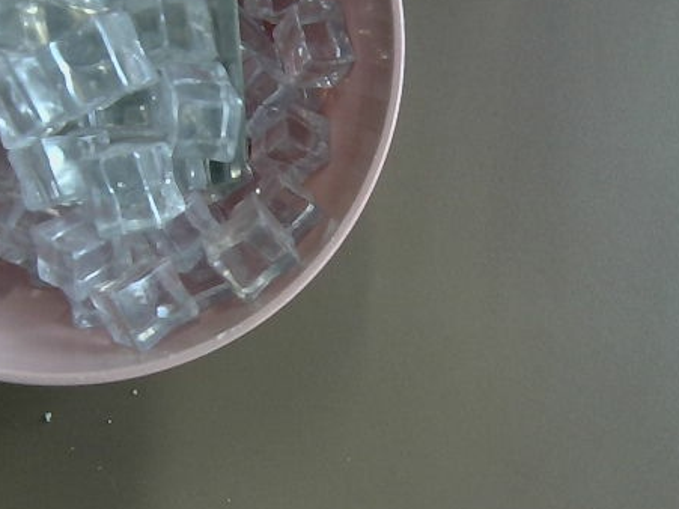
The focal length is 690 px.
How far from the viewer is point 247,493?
298 mm

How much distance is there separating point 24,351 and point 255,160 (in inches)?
3.93

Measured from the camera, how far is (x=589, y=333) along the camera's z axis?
0.309 metres

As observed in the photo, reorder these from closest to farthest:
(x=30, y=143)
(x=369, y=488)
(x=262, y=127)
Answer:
1. (x=30, y=143)
2. (x=262, y=127)
3. (x=369, y=488)

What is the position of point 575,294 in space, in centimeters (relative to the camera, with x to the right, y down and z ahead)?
(10.6, 1.8, 30.9)

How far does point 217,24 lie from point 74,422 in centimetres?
17.8

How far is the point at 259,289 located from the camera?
0.739 ft

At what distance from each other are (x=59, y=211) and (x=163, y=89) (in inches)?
2.05

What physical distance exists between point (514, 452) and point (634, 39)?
0.192 metres

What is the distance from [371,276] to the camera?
304 millimetres

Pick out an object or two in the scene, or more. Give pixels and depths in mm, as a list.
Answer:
- pink bowl [300,264]: 219 mm

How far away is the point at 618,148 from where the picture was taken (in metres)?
0.311

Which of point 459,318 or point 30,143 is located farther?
point 459,318

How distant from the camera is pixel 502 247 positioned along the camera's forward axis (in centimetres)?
30.7

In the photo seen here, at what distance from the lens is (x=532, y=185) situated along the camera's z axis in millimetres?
309

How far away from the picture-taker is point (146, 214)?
21.3 cm

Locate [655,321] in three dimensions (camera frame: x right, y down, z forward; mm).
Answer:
(143, 30, 311)

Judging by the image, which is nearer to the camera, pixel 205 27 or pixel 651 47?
pixel 205 27
